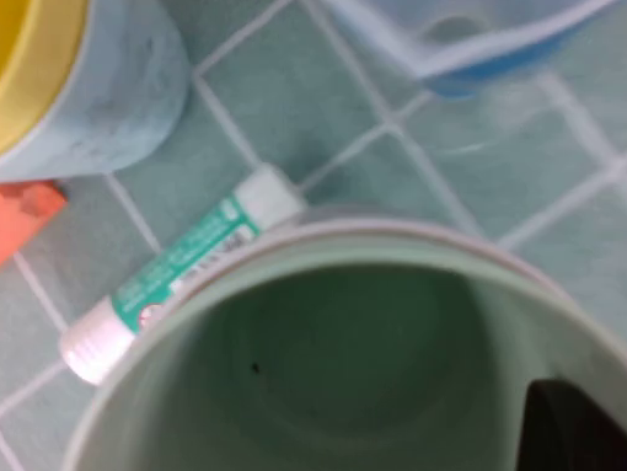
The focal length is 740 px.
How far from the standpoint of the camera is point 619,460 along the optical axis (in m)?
0.089

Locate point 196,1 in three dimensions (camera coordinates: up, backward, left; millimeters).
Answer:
(79, -249, 40)

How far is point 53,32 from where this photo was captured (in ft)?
0.439

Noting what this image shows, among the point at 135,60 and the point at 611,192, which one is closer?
the point at 135,60

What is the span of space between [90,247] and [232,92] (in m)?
0.073

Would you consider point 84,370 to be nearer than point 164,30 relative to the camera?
No

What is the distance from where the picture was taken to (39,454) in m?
0.259

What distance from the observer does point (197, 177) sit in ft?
0.821

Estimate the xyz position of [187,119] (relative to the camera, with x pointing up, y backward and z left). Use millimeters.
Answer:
(39, -250, 43)

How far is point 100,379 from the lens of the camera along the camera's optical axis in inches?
9.27

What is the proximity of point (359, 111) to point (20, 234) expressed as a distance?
0.381 feet

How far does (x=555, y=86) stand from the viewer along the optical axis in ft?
0.771

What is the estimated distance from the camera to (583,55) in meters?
0.234

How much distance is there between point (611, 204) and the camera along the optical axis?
0.769ft

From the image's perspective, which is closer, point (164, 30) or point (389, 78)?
point (164, 30)

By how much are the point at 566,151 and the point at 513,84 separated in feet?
0.088

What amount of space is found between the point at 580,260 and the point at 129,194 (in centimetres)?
14.9

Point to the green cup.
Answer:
(347, 346)
